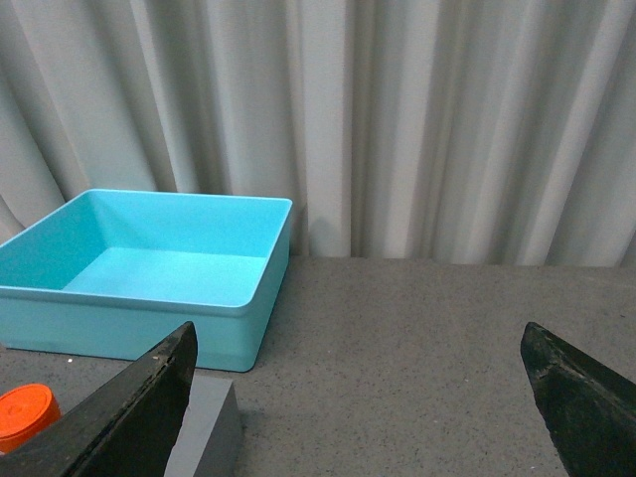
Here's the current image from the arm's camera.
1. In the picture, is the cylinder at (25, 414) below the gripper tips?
yes
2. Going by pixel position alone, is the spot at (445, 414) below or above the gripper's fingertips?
below
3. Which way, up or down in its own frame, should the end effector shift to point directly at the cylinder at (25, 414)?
down
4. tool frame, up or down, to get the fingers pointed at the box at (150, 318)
down
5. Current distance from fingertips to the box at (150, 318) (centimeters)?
33.8
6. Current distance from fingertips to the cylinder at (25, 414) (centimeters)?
30.4
